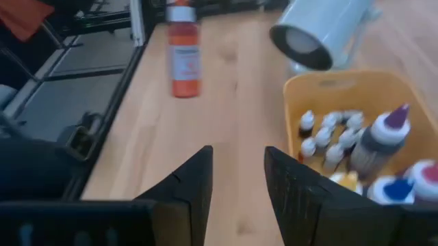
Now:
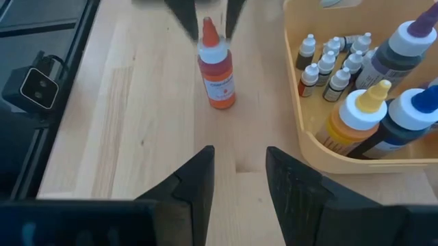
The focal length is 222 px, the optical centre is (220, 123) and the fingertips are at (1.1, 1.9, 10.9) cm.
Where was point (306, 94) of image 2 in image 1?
[307, 163]
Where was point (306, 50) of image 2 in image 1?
[305, 125]
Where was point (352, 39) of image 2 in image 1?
[348, 115]
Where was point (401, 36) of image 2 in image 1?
[378, 127]
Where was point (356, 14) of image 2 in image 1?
[352, 92]
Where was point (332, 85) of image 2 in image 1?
[327, 159]
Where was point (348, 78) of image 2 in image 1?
[340, 154]
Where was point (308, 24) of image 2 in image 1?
[310, 97]
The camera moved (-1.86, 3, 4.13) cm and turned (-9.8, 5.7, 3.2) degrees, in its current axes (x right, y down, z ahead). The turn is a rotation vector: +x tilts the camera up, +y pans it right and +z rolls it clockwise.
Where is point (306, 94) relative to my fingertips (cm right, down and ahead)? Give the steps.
Match in image 1: (307, 163)
Lens distortion: small
Without the rotation = (307, 163) rotated by (9.8, -5.7, -3.2) degrees = (282, 120)
Parallax in y = 120 - 94 = 26 px
Pixels from centre = 120 - 123 = -3 px
Depth = (focal length * move down - pixels from centre * move ahead) / parallax = (222 * 3 - (-3) * 4.13) / 26 = (666 - (-12.39)) / 26 = 678.39 / 26 = 26.1 cm
Right of the camera = (x - centre x) * depth / focal length = (306 - 220) * 26.1 / 222 = 10.1 cm
Down from the camera = (y - centre y) * depth / focal length = (94 - 123) * 26.1 / 222 = -3.4 cm
From the fingertips = (right, down, depth) - fingertips = (10.1, -3.4, 26.1) - (1.1, 1.9, 10.9) = (9.0, -5.3, 15.2) cm
Between the fingers? no
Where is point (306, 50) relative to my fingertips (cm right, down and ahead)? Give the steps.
Match in image 1: (305, 125)
Lens distortion: small
Without the rotation = (305, 125) rotated by (9.8, -5.7, -3.2) degrees = (280, 83)
Parallax in y = 83 - 50 = 33 px
Pixels from centre = 83 - 123 = -40 px
Depth = (focal length * move down - pixels from centre * move ahead) / parallax = (222 * 3 - (-40) * 4.13) / 33 = (666 - (-165.2)) / 33 = 831.2 / 33 = 25.2 cm
Right of the camera ~ 9.9 cm
Down from the camera ~ -8.4 cm
From the fingertips = (right, down, depth) - fingertips = (9.9, -8.4, 25.2) - (1.1, 1.9, 10.9) = (8.8, -10.3, 14.3) cm
Between the fingers? no
